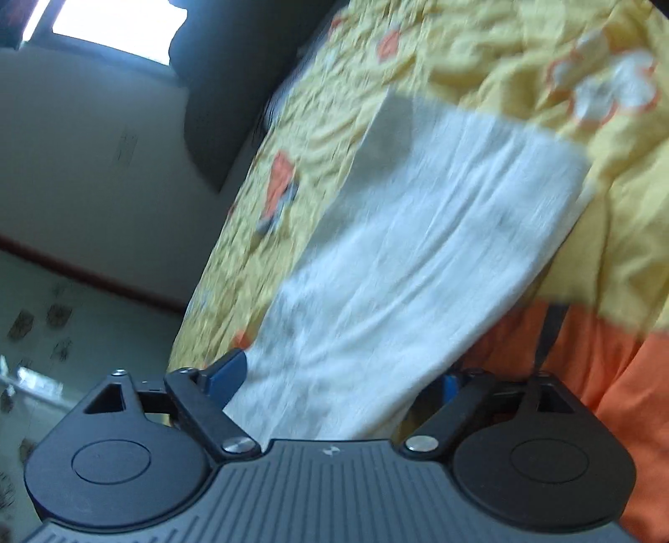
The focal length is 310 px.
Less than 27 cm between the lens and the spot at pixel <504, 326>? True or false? True
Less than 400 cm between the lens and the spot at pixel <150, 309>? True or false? True
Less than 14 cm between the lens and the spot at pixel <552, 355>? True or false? True
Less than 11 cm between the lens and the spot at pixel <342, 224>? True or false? False
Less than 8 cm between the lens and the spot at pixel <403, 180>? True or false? False
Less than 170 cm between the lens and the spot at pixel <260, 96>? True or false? True
